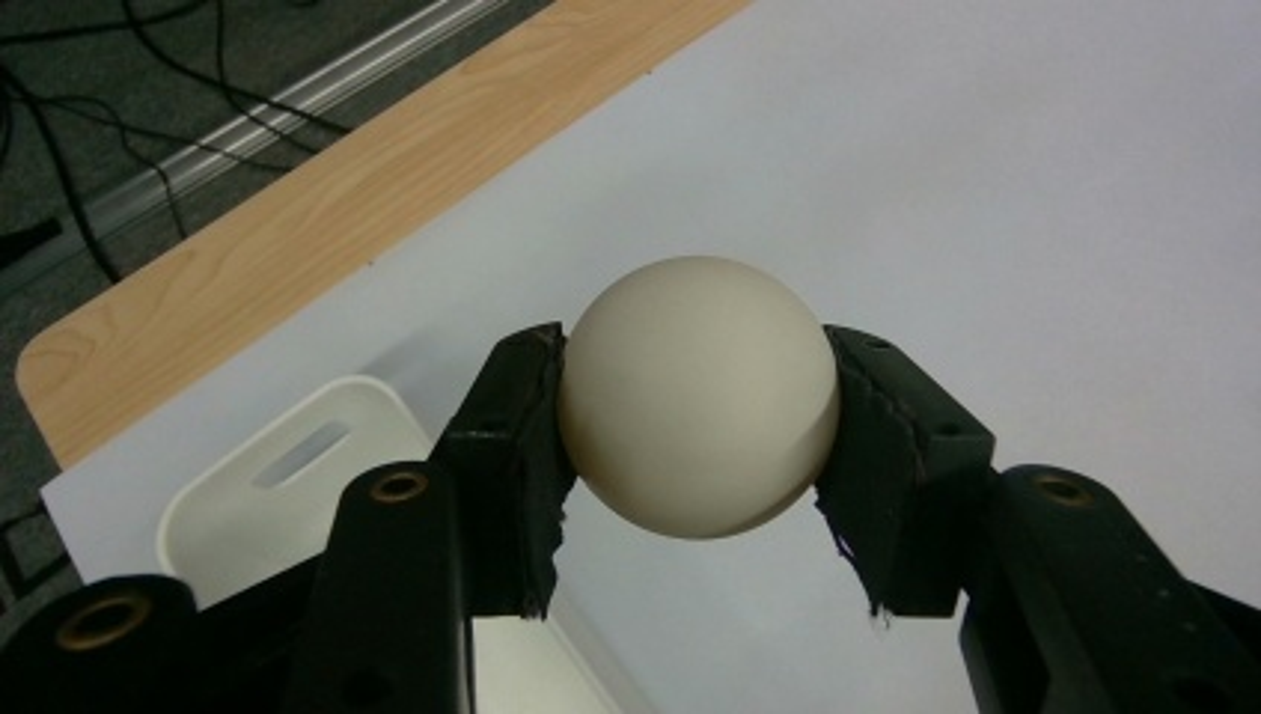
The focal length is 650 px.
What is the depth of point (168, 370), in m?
0.36
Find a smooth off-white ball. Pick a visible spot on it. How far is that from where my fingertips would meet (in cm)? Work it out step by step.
Where the fingertips would meet: pixel (685, 400), depth: about 11.4 cm
Smooth off-white ball: pixel (697, 409), depth: about 8.3 cm
Ahead = object depth - fingertip depth = 8.3 - 11.4 = -3.1 cm
Right of the fingertips: about -0.1 cm
Down from the fingertips: about -0.1 cm
Distance = sqrt(ahead^2 + right^2 + down^2) = sqrt((-3.1)^2 + (-0.1)^2 + (-0.1)^2) = 3.1 cm
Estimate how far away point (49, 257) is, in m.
1.07
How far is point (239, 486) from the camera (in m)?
0.25
